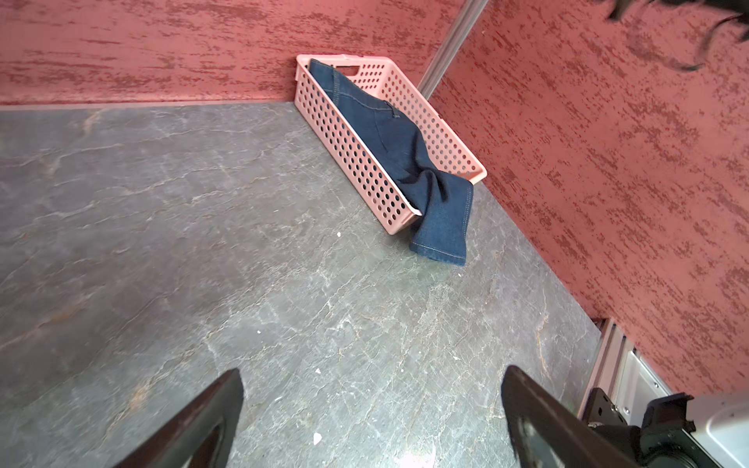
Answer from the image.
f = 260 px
Query: How far does the denim located at (438, 192) sit from the gripper fingertips (cm)?
Result: 34.4 cm.
